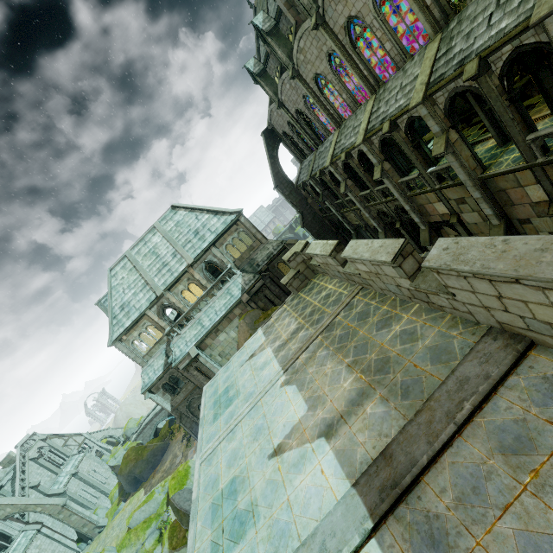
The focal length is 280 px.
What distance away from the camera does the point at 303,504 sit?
18.2 ft

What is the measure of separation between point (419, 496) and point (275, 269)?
25431 millimetres

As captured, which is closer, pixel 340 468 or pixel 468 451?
pixel 468 451

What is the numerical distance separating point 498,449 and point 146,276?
99.0ft

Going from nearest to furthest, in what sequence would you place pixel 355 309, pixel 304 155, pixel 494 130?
pixel 355 309 → pixel 494 130 → pixel 304 155

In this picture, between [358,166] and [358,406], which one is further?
[358,166]

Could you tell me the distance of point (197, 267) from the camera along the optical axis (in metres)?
28.6

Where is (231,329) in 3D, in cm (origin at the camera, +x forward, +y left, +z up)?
(2686, 441, -516)

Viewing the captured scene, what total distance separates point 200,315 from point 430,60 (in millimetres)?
24746

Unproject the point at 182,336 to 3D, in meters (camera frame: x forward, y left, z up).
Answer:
(26.58, 9.01, -5.77)

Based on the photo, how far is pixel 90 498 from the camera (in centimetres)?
3934

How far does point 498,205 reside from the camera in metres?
15.9

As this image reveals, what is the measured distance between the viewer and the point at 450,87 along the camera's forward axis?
1338 cm

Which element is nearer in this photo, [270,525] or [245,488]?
[270,525]

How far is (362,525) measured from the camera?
4484mm

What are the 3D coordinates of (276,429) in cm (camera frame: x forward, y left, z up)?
(785, 1, -436)

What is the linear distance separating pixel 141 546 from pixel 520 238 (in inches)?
1472

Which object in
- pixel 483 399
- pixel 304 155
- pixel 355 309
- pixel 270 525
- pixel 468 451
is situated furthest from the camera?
pixel 304 155

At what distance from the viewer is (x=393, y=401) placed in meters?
5.73

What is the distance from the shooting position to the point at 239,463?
7961 millimetres

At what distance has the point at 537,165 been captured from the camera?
12.7 metres

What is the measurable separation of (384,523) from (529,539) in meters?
1.92

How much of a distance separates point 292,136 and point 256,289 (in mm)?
20582
